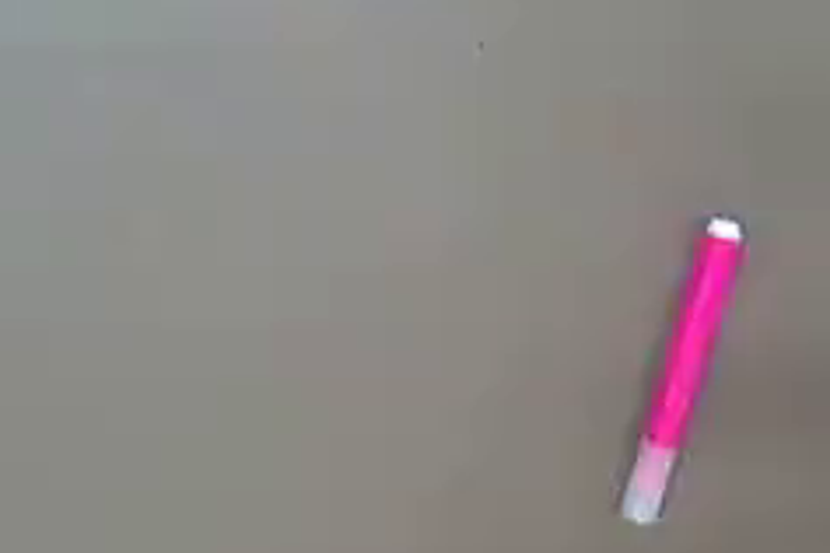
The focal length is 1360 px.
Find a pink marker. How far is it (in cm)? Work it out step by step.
Location: (716, 274)
Edge pixels: (638, 524), (730, 219)
Apparent span = √((730 - 638)² + (524 - 219)²) = 319 px
Actual span ≈ 13.4 cm
Distance = focal length · actual span / apparent span = 1360 · 13.4 / 319 = 57.1 cm
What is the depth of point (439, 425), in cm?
57.5
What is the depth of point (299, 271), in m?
0.553
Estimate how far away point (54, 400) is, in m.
0.565
